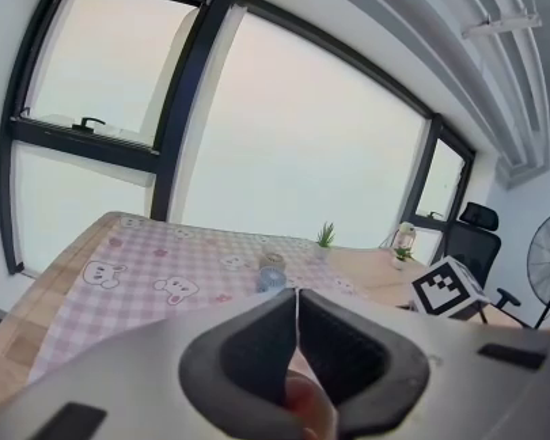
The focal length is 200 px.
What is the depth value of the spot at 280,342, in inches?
3.8
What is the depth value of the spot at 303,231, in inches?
50.2
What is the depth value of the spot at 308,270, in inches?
25.2
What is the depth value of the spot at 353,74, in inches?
38.8
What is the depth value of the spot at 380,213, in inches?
57.0
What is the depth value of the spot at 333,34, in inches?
31.4
